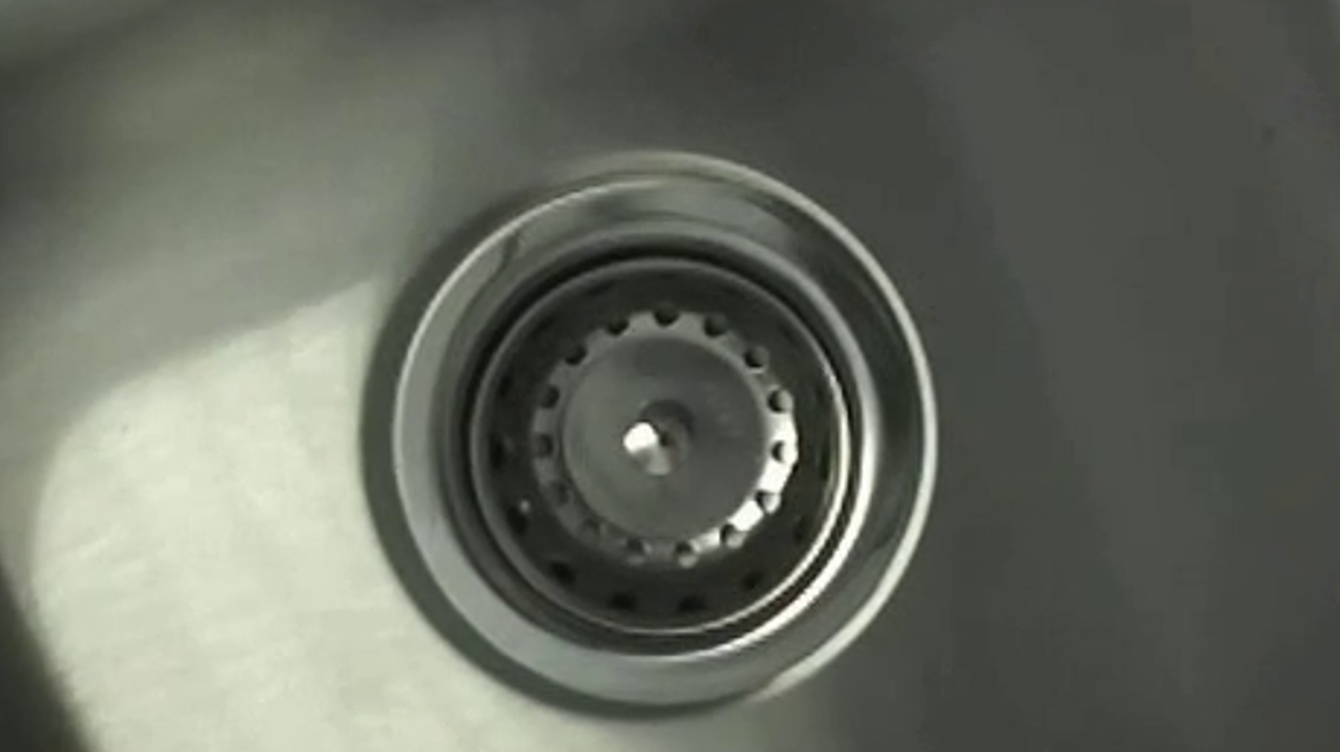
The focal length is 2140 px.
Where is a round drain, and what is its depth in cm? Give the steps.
Location: (659, 421)
Edges: (405, 565), (905, 314)
Apparent size = √((905 - 405)² + (565 - 314)²) = 559 px
Real size ≈ 12.1 cm
Depth = focal length · real size / apparent size = 2140 · 12.1 / 559 = 46.3 cm
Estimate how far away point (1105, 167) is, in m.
0.441
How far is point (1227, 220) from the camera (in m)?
0.440
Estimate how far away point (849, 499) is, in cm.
46.4
